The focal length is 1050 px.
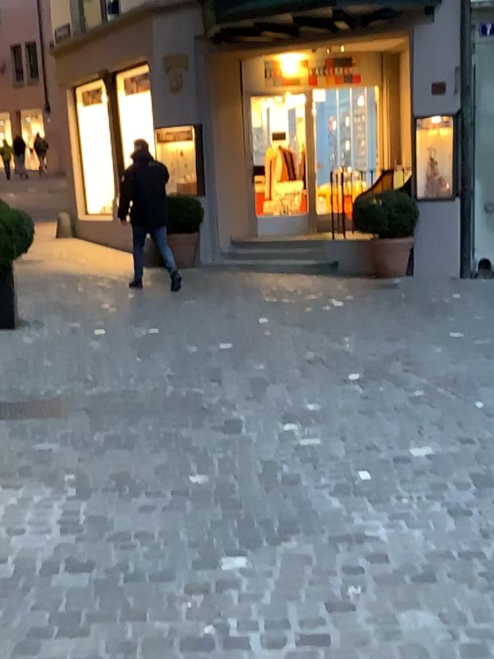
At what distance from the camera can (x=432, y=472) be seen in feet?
14.7

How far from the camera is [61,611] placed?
10.2ft

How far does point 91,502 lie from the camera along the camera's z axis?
13.5ft

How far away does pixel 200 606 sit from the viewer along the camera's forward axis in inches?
123

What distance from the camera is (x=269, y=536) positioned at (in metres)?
3.71

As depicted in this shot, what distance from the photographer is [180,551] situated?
3584 millimetres

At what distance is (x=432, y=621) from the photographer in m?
2.99
